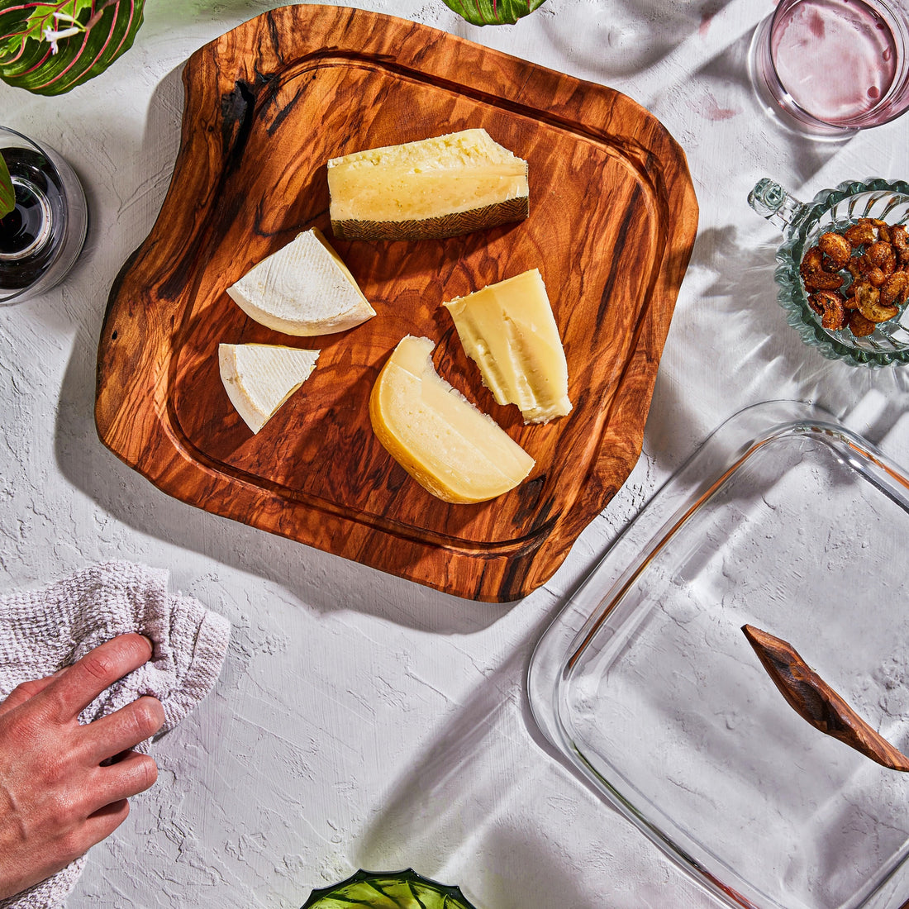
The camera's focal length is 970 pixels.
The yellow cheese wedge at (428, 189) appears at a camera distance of 49.2cm.
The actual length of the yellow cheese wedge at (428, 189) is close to 10.0cm.
